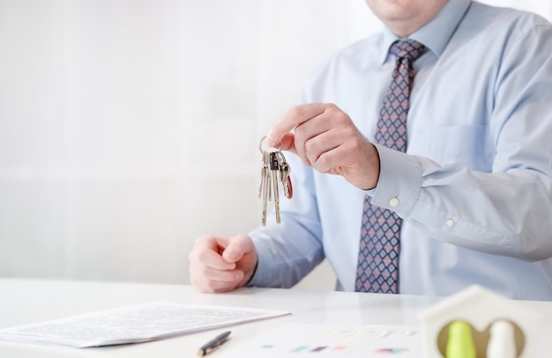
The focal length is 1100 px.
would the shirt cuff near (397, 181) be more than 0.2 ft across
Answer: yep
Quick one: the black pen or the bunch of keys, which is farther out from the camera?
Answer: the bunch of keys
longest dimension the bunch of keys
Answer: about 0.4 ft
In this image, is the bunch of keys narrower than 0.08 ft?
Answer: nope
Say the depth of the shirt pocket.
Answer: about 5.6 ft
